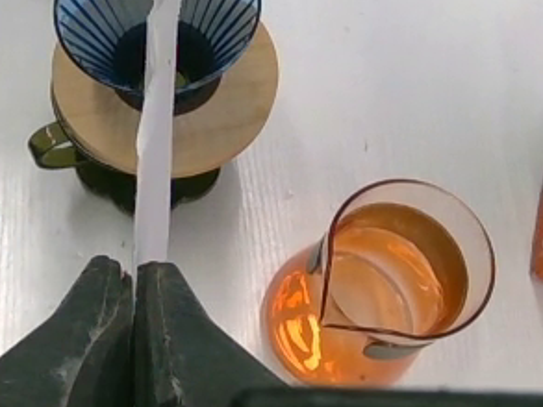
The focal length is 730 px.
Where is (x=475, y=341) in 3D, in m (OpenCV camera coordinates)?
(0.117, 0.080, 0.452)

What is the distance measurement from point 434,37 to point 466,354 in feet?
0.71

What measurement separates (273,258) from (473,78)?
0.19m

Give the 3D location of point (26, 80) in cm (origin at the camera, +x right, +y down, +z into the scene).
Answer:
(-16.3, -8.2, 46.6)

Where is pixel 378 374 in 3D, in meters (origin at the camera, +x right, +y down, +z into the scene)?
(0.055, 0.091, 0.405)

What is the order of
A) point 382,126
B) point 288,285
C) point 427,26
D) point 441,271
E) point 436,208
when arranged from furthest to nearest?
point 427,26 → point 382,126 → point 288,285 → point 441,271 → point 436,208

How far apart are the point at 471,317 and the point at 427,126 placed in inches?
8.16

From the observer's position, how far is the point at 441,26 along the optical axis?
1.746ft

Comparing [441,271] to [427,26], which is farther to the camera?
[427,26]

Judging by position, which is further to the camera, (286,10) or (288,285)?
(286,10)

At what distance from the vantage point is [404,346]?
32.6 centimetres

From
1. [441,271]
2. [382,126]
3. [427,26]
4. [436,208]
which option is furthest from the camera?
[427,26]

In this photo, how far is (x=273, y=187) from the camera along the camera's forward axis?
0.47m

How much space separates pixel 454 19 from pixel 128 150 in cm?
28.5

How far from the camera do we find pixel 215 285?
0.44 meters

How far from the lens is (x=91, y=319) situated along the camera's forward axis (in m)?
0.10

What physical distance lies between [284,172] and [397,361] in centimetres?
14.0

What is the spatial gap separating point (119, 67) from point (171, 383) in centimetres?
31.0

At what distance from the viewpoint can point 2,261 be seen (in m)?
0.42

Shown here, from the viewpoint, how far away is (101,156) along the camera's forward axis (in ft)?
1.17

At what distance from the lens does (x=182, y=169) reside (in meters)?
0.36

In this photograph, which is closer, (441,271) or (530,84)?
(441,271)

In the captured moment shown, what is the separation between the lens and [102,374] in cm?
8.5
